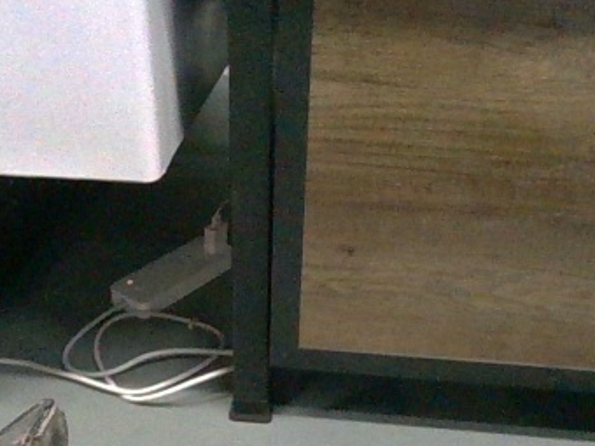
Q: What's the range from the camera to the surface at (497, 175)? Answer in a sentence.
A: The depth is 66.1 cm.
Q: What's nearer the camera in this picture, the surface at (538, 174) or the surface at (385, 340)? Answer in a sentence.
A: The surface at (538, 174) is nearer the lens.
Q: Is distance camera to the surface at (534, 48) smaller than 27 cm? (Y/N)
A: N.
